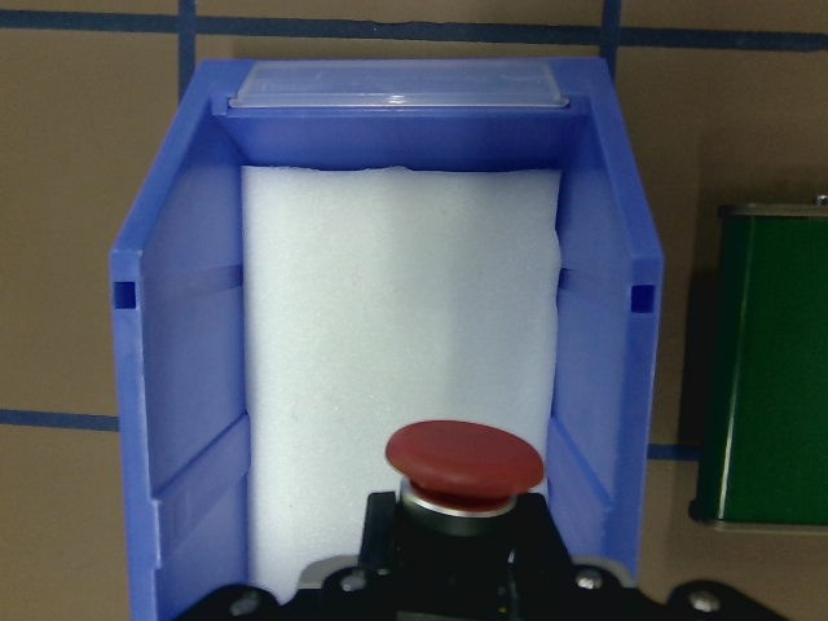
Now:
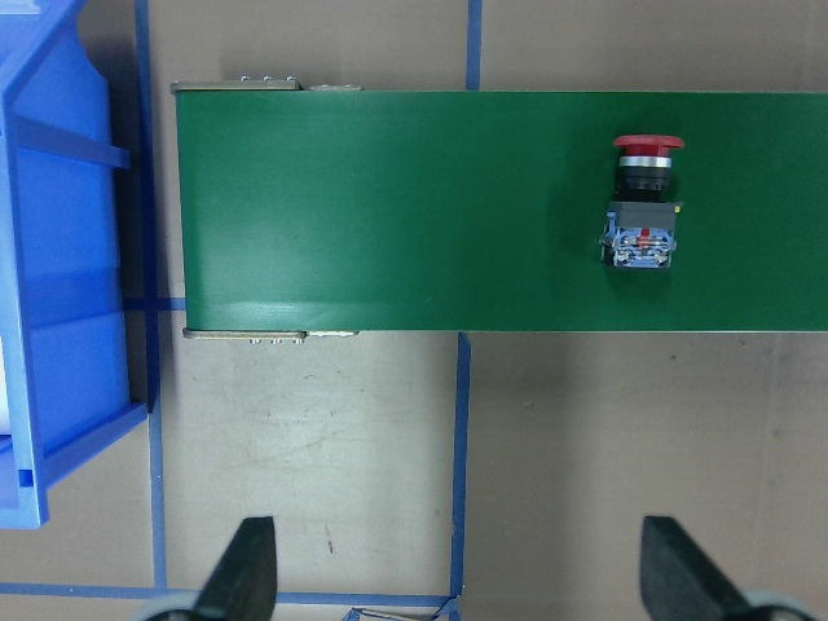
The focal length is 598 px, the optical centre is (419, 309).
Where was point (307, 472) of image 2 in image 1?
out of view
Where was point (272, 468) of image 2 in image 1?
out of view
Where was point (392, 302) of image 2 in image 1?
out of view
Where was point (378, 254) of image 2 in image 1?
out of view
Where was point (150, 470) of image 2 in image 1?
out of view
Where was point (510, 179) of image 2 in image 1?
out of view
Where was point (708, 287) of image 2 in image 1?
out of view
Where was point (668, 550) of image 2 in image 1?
on the gripper
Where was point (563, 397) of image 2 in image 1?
out of view
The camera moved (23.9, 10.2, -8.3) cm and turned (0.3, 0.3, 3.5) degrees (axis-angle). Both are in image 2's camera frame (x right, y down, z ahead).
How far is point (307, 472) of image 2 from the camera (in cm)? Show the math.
Match in image 1: out of view, so can't triangulate
Depth ≈ 46.3 cm
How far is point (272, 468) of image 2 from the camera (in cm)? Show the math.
Match in image 1: out of view, so can't triangulate
Depth ≈ 46.3 cm
